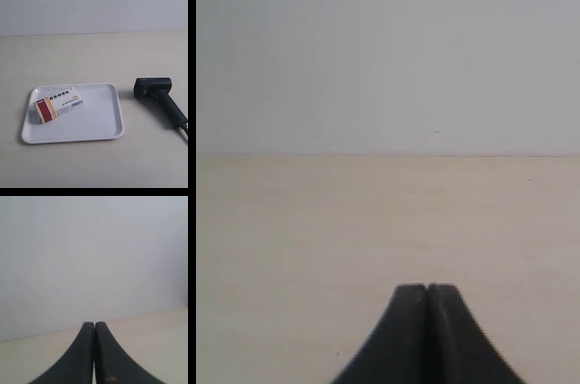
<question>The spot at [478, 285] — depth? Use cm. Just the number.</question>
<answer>45.4</answer>
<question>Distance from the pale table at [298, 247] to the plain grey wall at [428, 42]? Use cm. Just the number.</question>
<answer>26.9</answer>
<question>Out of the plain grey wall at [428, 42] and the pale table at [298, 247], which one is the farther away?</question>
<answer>plain grey wall</answer>
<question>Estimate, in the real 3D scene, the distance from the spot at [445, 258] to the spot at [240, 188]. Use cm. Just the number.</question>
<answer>27.8</answer>
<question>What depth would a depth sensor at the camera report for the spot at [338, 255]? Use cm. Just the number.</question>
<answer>50.5</answer>
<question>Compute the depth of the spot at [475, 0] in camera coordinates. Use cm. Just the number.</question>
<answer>56.8</answer>
